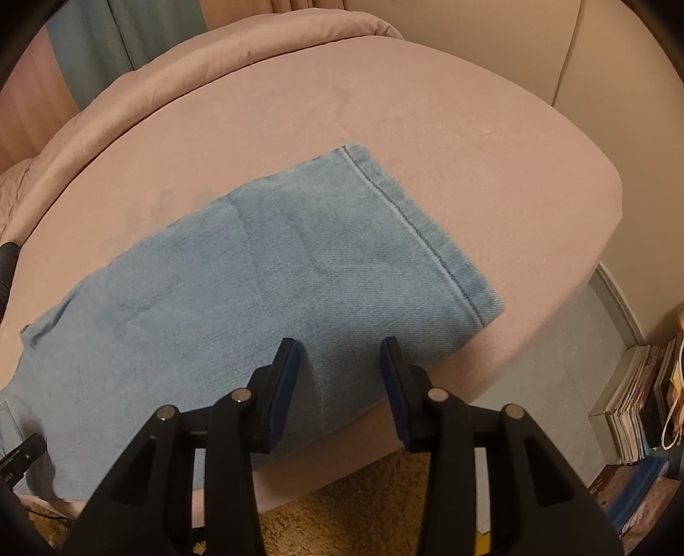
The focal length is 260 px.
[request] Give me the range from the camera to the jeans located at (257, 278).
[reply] ~13.7 centimetres
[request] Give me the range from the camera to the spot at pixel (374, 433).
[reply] ~10.0 centimetres
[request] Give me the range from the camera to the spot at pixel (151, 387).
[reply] ~11.7 centimetres
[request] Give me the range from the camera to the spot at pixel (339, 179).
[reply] ~16.3 centimetres
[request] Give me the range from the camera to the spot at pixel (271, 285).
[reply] ~13.5 centimetres
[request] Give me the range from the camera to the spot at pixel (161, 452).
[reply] ~4.8 centimetres
